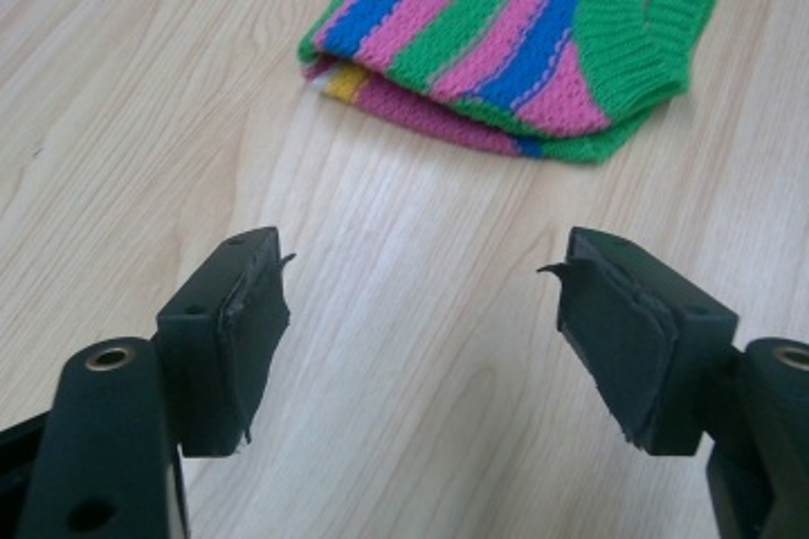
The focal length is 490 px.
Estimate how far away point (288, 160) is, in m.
0.20
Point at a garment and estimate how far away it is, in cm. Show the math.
Position in the image: (520, 77)
Endpoints: (313, 80), (686, 80)
Size in the image = 686 - 313 = 373 px
Actual size ≈ 13.6 cm
Distance from the camera = focal length * actual size / size in the image = 490 * 13.6 / 373 = 17.9 cm
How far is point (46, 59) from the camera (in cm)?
25.8
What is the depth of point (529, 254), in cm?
15.8
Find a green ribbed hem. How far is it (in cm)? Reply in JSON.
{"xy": [634, 41], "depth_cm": 16.8}
